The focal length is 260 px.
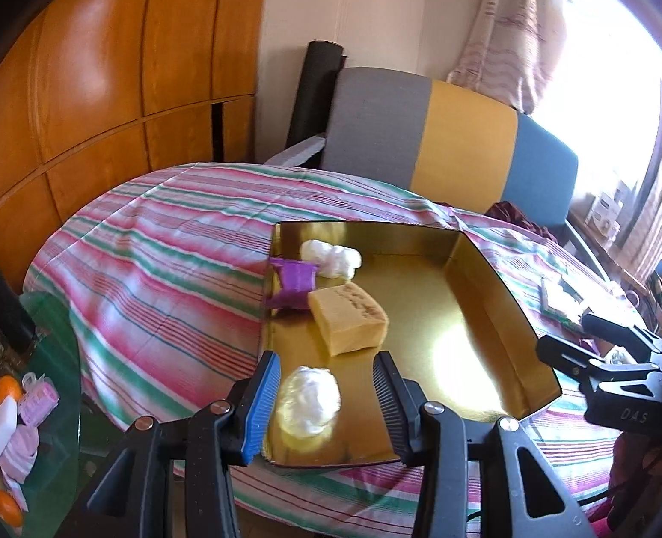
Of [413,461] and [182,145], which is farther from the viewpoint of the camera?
[182,145]

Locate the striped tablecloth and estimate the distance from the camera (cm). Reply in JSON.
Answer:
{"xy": [161, 254], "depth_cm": 33.4}

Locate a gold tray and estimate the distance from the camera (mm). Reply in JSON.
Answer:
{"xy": [494, 288], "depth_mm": 287}

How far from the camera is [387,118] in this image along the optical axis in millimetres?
898

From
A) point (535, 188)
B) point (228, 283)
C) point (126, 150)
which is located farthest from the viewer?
point (535, 188)

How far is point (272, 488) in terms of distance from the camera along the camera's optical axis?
0.474 ft

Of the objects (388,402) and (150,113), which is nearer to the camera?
(388,402)

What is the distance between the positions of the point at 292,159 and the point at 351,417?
742mm

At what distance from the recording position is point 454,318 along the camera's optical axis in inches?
11.59

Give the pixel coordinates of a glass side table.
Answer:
(45,340)

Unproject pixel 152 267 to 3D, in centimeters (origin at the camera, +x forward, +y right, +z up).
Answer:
(31.1, -25.1, 0.7)

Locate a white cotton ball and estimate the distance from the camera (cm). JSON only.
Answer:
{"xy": [330, 258], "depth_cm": 30.7}

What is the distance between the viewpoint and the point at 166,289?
0.285 m

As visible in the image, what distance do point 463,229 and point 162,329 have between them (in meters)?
0.524

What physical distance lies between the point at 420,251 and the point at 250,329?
0.862 feet

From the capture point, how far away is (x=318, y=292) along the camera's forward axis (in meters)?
0.261

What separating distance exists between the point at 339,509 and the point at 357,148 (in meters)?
1.081

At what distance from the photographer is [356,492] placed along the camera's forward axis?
0.145 metres

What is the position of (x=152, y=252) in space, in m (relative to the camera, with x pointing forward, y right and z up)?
(0.334, -0.270, 0.030)

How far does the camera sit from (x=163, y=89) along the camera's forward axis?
2.023 ft

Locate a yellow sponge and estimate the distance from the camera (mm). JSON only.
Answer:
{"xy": [349, 318], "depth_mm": 232}

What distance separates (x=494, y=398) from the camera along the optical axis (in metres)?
0.213
